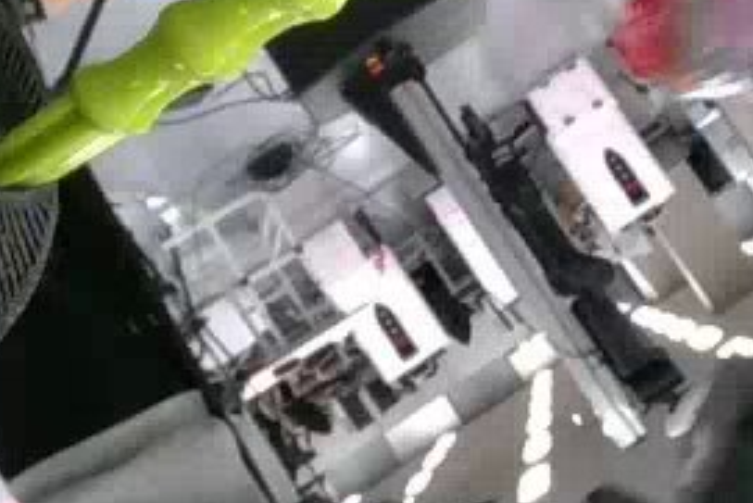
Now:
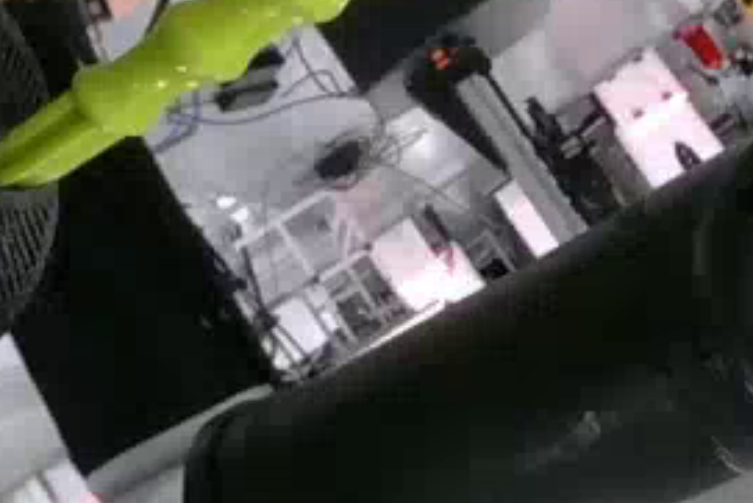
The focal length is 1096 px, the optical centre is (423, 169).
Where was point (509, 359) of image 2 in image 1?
moved
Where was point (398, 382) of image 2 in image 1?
moved
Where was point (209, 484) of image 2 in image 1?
moved
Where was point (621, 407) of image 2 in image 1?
moved
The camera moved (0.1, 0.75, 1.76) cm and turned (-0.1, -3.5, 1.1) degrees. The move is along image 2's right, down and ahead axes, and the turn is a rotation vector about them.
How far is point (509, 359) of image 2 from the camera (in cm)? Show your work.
Same point in image 1: it moved, so can't triangulate
Depth by eye ≈ 29.0 cm
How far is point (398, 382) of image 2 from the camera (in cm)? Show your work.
Same point in image 1: it moved, so can't triangulate
Depth by eye ≈ 30.7 cm
